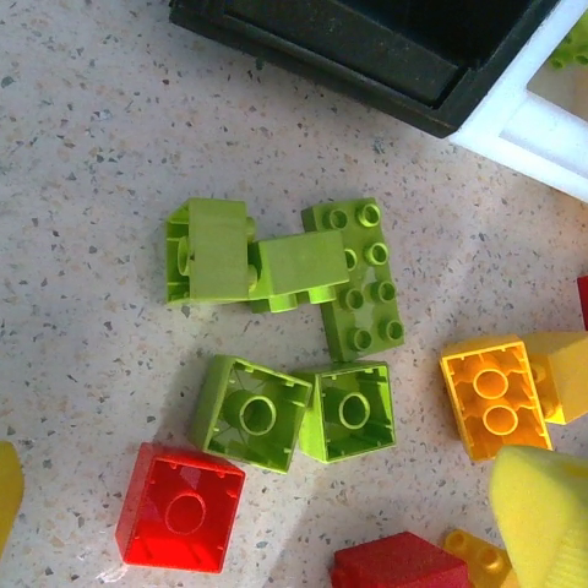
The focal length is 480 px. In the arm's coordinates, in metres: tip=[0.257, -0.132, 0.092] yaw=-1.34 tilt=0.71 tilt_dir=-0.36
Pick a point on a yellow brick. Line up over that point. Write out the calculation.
Yellow brick: pixel (572, 379)
Spot straight below the gripper: (155, 413)
Error right in the image ≈ 0.177 m
Error up in the image ≈ 0.009 m
Image right, in the arm's axes = (cos(yaw), sin(yaw)) = (cos(-1.34), sin(-1.34)) = (0.229, -0.973)
Image up, in the arm's axes = (-sin(yaw), cos(yaw)) = (0.973, 0.229)
Move = error right × image right + error up × image up = 0.177 × (0.229, -0.973) + 0.009 × (0.973, 0.229) = (0.049, -0.170) m
Target = tip + move = (0.257, -0.132) + (0.049, -0.170) = (0.306, -0.302) m
Distance to move = √(0.049² + (-0.170)²) = 0.177 m
Lined up to begin with (within 0.02 m)? 0.177 ≥ 0.02, so no
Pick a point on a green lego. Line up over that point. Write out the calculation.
Green lego: pixel (251, 407)
Spot straight below the gripper: (155, 413)
Error right in the image ≈ 0.029 m
Error up in the image ≈ 0.002 m
Image right, in the arm's axes = (cos(yaw), sin(yaw)) = (cos(-1.34), sin(-1.34)) = (0.229, -0.973)
Image up, in the arm's axes = (-sin(yaw), cos(yaw)) = (0.973, 0.229)
Move = error right × image right + error up × image up = 0.029 × (0.229, -0.973) + 0.002 × (0.973, 0.229) = (0.009, -0.028) m
Target = tip + move = (0.257, -0.132) + (0.009, -0.028) = (0.266, -0.160) m
Distance to move = √(0.009² + (-0.028)²) = 0.029 m
Lined up to begin with (within 0.02 m)? 0.029 ≥ 0.02, so no
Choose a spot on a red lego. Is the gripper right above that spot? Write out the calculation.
Red lego: pixel (401, 560)
Spot straight below the gripper: (155, 413)
Error right in the image ≈ 0.092 m
Error up in the image ≈ -0.059 m
Image right, in the arm's axes = (cos(yaw), sin(yaw)) = (cos(-1.34), sin(-1.34)) = (0.229, -0.973)
Image up, in the arm's axes = (-sin(yaw), cos(yaw)) = (0.973, 0.229)
Move = error right × image right + error up × image up = 0.092 × (0.229, -0.973) + (-0.059) × (0.973, 0.229) = (-0.036, -0.103) m
Target = tip + move = (0.257, -0.132) + (-0.036, -0.103) = (0.221, -0.235) m
Distance to move = √((-0.036)² + (-0.103)²) = 0.109 m
Lined up (within 0.02 m)? 0.109 ≥ 0.02, so no
